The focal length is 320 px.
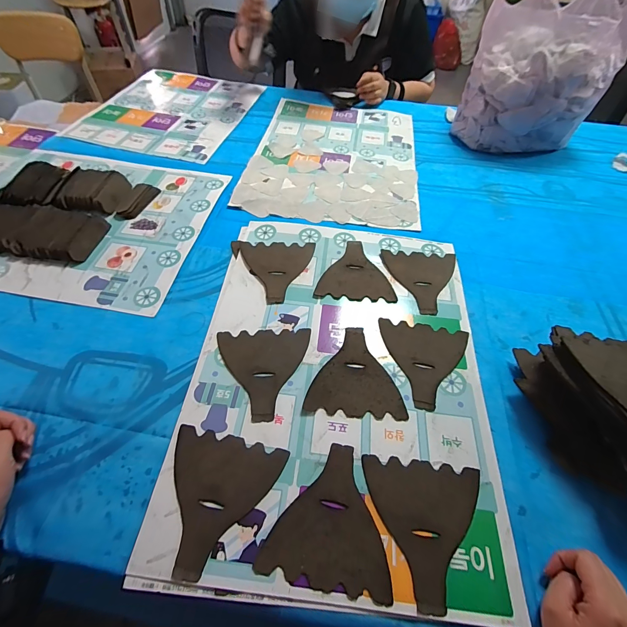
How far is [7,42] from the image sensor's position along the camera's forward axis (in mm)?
1282

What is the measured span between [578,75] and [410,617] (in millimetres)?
976

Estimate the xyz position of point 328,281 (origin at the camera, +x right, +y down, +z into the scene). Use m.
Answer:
(0.025, -0.053, 0.531)

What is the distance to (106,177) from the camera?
0.632 metres

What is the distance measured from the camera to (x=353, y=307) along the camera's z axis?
502mm

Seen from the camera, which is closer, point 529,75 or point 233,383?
point 233,383

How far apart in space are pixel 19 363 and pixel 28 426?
124 mm

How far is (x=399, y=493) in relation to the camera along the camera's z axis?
35.7 cm

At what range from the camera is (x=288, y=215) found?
0.636 meters

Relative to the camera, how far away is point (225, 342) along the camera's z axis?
0.458 meters

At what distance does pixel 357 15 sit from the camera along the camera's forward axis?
0.860 m

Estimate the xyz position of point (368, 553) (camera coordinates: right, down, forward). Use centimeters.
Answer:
(5.5, 24.3, 32.4)

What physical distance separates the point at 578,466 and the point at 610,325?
27.0 centimetres

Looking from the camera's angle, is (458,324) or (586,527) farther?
(458,324)

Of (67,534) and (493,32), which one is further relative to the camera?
(493,32)

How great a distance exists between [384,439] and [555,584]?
19.8 centimetres

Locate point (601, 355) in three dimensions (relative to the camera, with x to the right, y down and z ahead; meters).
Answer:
(0.325, 0.047, 0.360)

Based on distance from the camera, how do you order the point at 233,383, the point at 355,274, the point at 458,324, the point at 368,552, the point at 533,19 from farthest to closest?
the point at 533,19, the point at 355,274, the point at 458,324, the point at 233,383, the point at 368,552

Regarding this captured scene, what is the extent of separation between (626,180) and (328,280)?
0.797m

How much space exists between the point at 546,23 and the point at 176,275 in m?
0.872

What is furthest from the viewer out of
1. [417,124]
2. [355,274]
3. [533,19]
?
[417,124]

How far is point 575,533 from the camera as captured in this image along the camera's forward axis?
0.345 m

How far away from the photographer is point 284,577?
31.1 centimetres
